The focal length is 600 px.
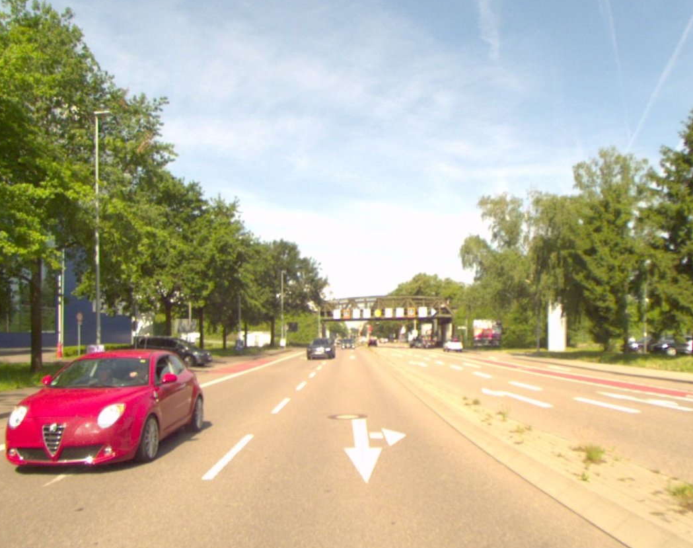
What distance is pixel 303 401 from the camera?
612 inches

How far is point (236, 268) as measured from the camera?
50.1 metres

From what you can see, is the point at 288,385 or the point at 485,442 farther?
the point at 288,385

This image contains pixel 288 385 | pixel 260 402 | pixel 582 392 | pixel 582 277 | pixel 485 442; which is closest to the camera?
pixel 485 442

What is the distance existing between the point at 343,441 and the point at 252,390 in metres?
10.5

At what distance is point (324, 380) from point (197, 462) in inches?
592

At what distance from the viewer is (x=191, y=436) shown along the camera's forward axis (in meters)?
9.74

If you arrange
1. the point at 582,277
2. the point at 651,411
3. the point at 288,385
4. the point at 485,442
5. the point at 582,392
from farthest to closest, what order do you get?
the point at 582,277
the point at 288,385
the point at 582,392
the point at 651,411
the point at 485,442

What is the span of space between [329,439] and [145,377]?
3068 millimetres

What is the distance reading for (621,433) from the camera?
10217 mm

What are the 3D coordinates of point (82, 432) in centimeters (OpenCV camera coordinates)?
(-305, 185, 680)

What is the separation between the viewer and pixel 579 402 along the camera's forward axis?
15583 millimetres

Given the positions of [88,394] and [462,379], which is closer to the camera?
[88,394]

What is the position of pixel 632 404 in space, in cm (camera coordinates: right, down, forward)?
(738, 340, 1523)

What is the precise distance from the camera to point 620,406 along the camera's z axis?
14.8 m

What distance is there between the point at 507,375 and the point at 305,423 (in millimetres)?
17286

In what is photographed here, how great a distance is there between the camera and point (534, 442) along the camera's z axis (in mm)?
8137

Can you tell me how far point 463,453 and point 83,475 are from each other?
494 centimetres

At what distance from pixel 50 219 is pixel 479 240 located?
55468 millimetres

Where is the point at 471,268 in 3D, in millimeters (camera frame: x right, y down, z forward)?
(15136, -431, 72908)

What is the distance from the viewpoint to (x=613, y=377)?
90.7 ft

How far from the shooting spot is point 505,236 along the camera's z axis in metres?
69.8

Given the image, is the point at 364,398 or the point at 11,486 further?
the point at 364,398
